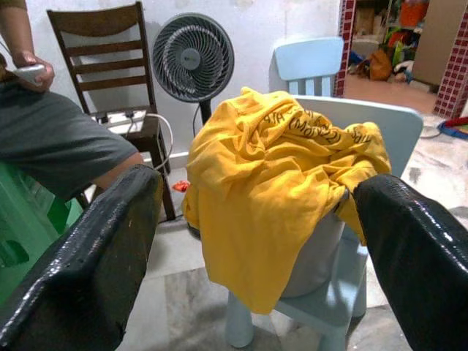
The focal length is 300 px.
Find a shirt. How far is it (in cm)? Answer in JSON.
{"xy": [270, 190], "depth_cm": 47.0}
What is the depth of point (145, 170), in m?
0.095
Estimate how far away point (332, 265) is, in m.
0.678
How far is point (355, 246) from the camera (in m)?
0.780
